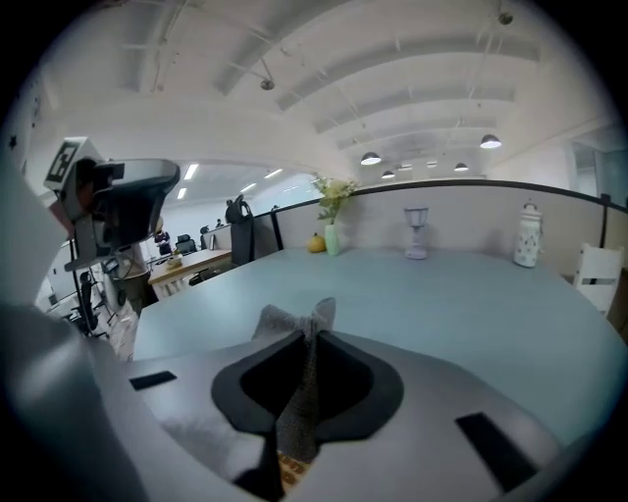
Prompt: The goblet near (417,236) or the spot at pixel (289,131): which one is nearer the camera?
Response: the goblet near (417,236)

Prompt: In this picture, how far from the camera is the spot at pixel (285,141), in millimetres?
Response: 2945mm

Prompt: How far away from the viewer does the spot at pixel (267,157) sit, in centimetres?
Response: 271.6cm

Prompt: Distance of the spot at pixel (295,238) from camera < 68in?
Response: yep

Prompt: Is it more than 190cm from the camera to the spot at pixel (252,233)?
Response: nope

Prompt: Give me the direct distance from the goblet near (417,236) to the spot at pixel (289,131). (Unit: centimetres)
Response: 403.5cm

